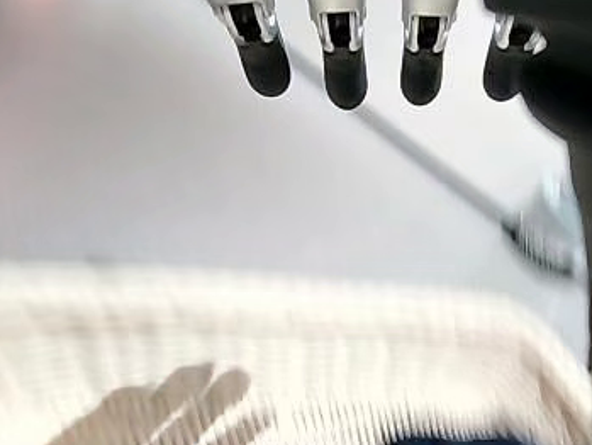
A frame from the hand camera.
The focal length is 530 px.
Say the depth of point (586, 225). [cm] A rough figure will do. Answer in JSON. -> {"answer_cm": 7}
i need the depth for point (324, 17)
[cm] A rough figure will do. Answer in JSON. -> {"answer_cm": 17}
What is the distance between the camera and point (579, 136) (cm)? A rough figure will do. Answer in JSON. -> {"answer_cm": 6}
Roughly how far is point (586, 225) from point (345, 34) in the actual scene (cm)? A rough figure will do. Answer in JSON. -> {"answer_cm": 12}
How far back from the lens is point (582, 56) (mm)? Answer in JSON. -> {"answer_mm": 58}
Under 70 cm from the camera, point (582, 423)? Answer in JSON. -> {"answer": true}
